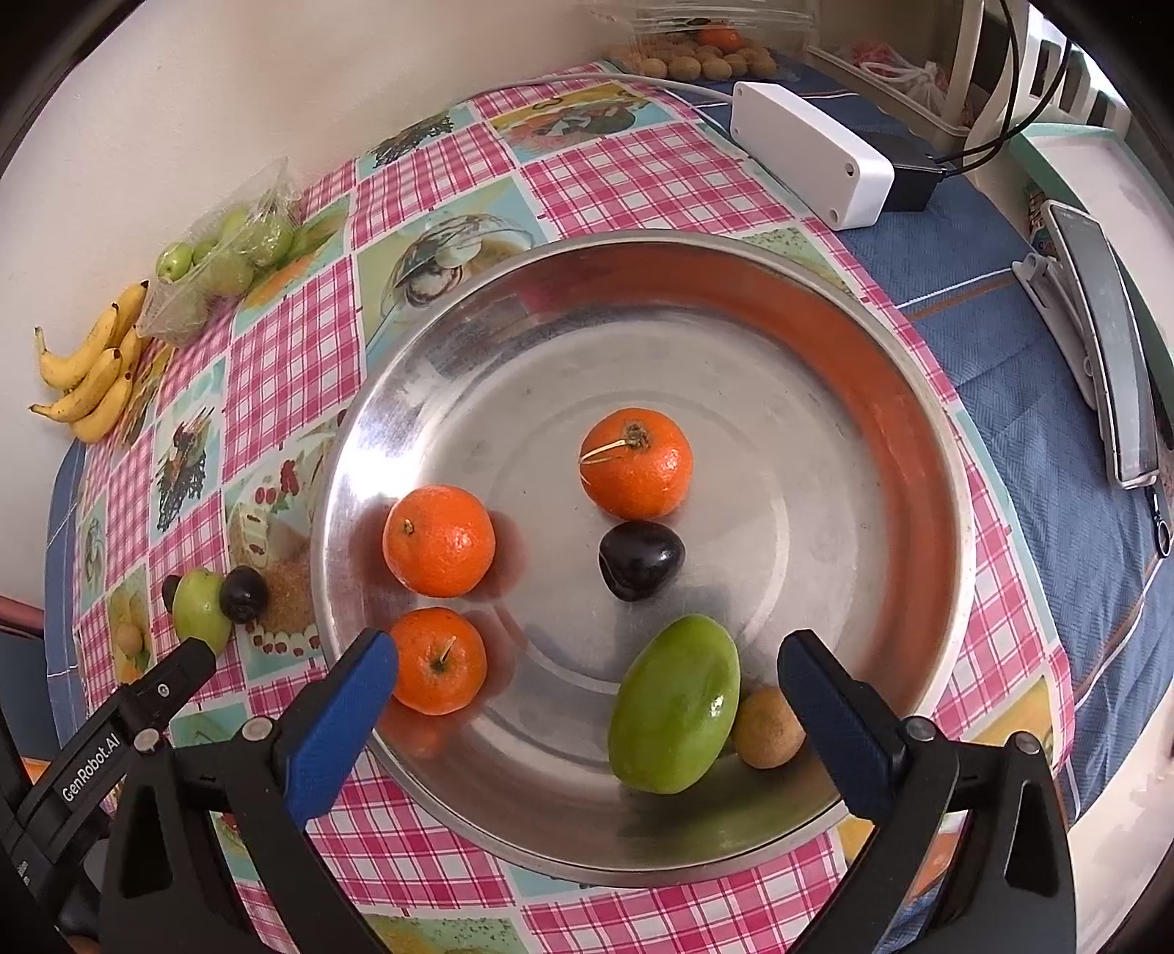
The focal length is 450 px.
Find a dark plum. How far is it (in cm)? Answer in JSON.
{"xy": [640, 551], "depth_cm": 13.2}
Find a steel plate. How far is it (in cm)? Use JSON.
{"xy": [925, 412], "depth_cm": 11.5}
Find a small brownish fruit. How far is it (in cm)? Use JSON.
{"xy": [769, 729], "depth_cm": 11.2}
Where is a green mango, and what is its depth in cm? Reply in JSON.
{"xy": [676, 716], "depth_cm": 11.0}
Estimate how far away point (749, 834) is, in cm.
10.0
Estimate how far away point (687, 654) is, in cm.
11.9
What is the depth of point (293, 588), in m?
0.182
